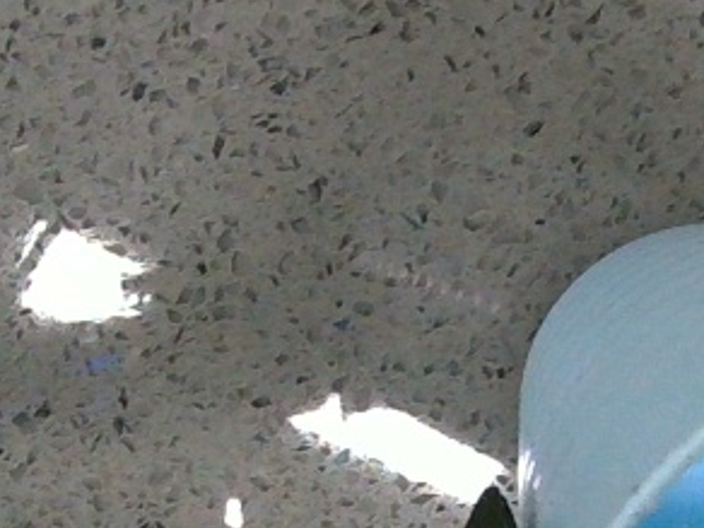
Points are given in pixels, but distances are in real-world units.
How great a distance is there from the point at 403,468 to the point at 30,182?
2.89 inches

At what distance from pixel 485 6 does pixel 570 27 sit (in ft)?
0.05

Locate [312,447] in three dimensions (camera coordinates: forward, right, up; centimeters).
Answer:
(15.7, -0.6, -3.0)

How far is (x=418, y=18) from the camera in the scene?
0.486ft

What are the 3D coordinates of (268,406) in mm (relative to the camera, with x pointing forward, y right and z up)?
(155, -13, -23)

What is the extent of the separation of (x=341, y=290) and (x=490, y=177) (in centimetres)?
3.0

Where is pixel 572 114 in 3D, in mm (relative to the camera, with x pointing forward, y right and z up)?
(153, 35, 24)

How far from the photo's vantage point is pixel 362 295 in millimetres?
154

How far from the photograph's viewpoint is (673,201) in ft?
0.52

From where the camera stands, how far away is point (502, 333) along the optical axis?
0.517 feet

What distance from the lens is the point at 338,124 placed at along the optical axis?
0.15 metres

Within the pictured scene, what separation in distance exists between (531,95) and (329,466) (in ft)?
0.22

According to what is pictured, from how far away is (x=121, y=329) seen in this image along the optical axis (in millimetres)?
150

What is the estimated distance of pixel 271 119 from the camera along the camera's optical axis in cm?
14.8

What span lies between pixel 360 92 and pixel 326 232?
0.02m

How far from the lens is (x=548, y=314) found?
15.7 centimetres

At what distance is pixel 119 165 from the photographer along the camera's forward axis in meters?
0.15

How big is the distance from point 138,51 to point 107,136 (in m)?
0.01
